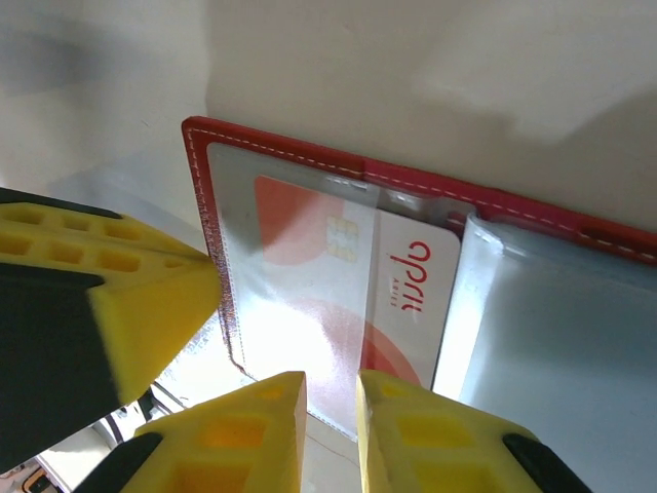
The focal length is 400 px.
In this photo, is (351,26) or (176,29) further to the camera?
(176,29)

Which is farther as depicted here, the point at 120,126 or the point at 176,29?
the point at 120,126

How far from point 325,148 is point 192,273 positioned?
0.052 metres

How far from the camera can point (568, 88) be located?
61 mm

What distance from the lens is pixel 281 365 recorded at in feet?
0.480

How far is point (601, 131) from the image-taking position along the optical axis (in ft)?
0.199

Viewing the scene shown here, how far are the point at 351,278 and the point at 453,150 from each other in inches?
1.60

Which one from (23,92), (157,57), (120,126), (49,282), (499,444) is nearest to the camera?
(499,444)

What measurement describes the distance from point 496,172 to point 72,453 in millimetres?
662

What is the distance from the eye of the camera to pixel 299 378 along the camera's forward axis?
0.085m

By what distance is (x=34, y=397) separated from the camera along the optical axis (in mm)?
93

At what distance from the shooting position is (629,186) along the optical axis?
2.43 inches

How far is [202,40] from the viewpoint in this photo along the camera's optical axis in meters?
0.100

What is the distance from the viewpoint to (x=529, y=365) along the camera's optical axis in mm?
78

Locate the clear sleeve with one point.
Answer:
(241, 258)

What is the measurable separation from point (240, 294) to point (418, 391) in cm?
7.7

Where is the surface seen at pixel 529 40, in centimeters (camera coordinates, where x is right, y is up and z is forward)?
(3.1, 3.1, 6.1)

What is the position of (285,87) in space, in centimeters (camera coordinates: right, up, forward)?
(-0.9, 3.6, 9.2)
